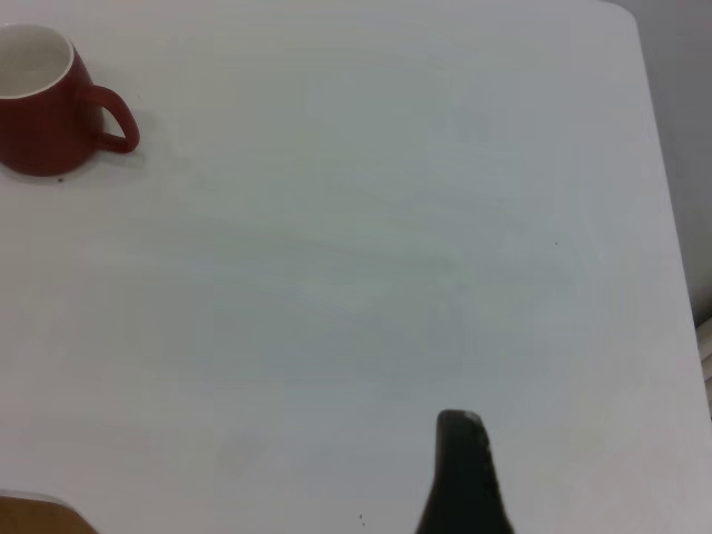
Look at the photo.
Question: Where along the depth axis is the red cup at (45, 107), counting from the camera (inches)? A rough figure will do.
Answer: about 19 in

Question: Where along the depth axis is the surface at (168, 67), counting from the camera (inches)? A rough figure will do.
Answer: about 25 in

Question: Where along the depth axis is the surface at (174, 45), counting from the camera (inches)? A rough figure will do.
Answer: about 25 in

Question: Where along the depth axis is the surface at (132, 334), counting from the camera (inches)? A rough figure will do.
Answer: about 20 in

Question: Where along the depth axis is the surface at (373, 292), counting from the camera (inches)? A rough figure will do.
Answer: about 21 in

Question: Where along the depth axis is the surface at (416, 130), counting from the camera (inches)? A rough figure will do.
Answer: about 24 in

